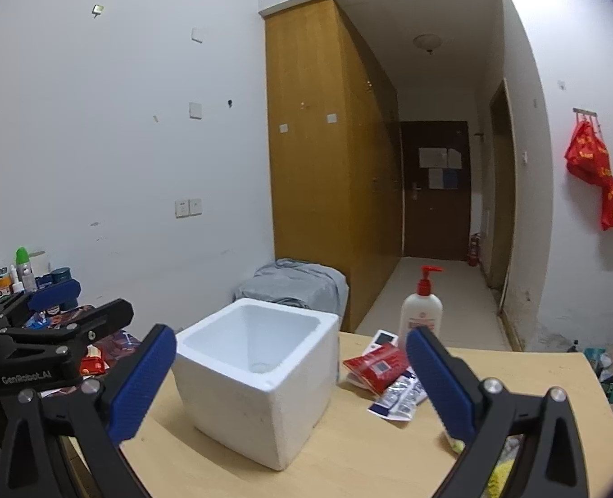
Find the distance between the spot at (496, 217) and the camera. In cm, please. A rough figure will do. 240
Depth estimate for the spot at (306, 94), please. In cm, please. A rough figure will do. 168
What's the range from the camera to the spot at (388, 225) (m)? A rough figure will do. 2.91
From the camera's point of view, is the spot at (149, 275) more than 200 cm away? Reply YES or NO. NO
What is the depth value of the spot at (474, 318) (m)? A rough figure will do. 2.04
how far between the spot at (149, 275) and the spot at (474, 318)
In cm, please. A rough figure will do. 243
